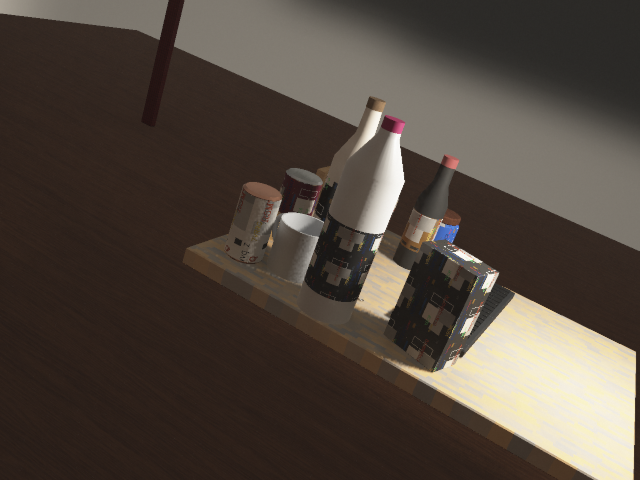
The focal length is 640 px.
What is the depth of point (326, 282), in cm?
93.1
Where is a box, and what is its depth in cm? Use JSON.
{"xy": [440, 304], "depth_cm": 90.6}
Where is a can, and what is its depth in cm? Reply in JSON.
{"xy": [252, 222], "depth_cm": 101.3}
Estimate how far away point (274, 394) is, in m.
1.885
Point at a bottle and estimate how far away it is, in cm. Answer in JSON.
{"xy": [354, 227], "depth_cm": 89.6}
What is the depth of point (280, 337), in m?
2.183
